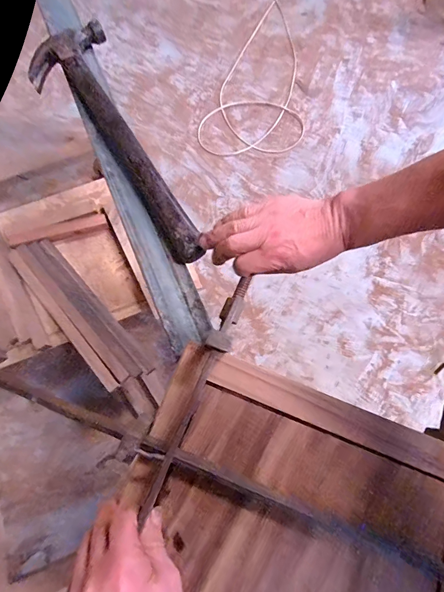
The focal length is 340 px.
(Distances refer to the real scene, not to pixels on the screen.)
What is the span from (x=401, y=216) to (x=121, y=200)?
339mm

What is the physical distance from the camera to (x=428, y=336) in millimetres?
1124

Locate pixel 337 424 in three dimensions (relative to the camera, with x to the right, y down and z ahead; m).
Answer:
(0.122, 0.136, 0.361)

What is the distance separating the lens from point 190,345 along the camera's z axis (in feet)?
1.250

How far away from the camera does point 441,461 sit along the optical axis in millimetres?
349

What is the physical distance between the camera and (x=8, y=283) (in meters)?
0.929

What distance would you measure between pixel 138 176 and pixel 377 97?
51.88 inches

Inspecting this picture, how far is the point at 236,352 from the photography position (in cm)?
109.8

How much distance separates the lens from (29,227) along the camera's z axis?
0.987 metres

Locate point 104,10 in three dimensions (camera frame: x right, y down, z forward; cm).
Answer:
(-48.0, -116.8, 139.7)

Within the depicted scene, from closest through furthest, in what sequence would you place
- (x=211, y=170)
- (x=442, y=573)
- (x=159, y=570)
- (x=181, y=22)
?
1. (x=159, y=570)
2. (x=442, y=573)
3. (x=211, y=170)
4. (x=181, y=22)

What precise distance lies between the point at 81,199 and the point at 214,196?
1.516 feet

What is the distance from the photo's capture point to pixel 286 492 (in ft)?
1.102

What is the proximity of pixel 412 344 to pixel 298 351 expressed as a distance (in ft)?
1.235

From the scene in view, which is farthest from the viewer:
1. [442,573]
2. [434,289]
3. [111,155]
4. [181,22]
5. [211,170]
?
[181,22]

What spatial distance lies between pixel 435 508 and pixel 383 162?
1.252m

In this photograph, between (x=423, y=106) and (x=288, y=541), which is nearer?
(x=288, y=541)

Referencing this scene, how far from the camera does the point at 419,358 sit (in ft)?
3.621

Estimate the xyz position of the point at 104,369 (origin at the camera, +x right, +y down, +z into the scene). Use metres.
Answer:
(-0.302, 0.189, 0.877)

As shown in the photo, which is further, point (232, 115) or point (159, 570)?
point (232, 115)

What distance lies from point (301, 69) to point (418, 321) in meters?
1.067

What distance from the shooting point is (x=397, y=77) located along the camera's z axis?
1367 mm

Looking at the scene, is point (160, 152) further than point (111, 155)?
Yes
